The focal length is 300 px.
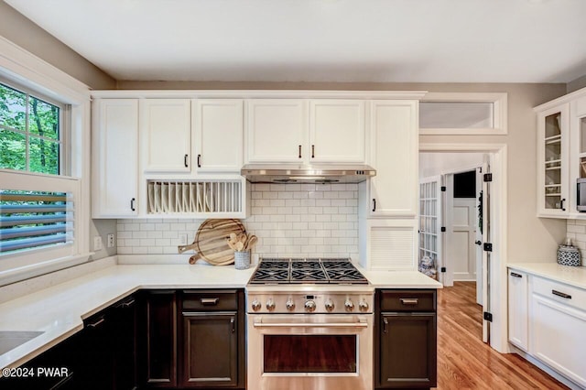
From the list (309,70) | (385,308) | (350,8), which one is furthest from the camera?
(309,70)

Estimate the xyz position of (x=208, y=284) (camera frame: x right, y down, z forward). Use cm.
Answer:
(-62, 65, 217)

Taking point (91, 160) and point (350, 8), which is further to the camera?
point (91, 160)

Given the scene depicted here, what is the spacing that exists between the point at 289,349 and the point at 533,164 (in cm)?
287

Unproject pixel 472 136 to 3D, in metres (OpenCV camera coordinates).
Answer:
(1.75, -0.57, 2.90)

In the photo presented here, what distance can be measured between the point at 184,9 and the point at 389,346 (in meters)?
2.63

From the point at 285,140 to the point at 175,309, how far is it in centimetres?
155

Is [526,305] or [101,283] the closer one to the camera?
[101,283]

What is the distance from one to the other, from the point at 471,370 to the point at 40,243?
3.55 meters

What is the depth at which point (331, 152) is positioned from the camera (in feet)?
8.16

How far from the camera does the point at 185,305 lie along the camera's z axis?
2172 mm

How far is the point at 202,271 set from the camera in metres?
2.55

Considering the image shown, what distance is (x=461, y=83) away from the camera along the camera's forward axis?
9.55ft

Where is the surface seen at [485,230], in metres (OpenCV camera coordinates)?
(1.99, 0.36, 3.07)

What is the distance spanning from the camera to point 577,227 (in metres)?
2.80

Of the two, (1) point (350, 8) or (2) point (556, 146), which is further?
(2) point (556, 146)

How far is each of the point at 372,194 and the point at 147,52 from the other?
212 cm

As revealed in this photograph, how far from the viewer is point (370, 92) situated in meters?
2.46

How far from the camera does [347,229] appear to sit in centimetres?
287

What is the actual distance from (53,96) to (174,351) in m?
2.06

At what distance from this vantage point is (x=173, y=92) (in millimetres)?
2477

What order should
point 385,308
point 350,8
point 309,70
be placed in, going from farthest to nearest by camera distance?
point 309,70 → point 385,308 → point 350,8

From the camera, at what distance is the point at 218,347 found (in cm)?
216
